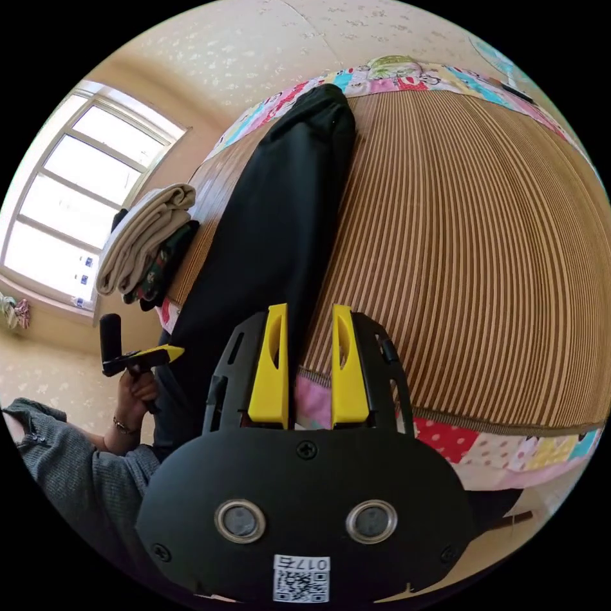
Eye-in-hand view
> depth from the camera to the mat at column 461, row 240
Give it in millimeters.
Measured from the camera, the mat at column 461, row 240 is 138 mm away.
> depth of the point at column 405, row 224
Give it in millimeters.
Measured from the camera, the point at column 405, row 224 is 171 mm away.
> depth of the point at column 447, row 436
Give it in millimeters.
Measured from the camera, the point at column 447, row 436 is 105 mm away.
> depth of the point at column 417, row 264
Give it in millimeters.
Measured from the camera, the point at column 417, row 264 is 156 mm away.
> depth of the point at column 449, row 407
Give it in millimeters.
Measured from the camera, the point at column 449, row 407 is 110 mm away.
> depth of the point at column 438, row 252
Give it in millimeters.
Measured from the camera, the point at column 438, row 252 is 148 mm away.
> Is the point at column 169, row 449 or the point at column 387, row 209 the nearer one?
Of the point at column 387, row 209 and the point at column 169, row 449, the one nearer the lens is the point at column 387, row 209.
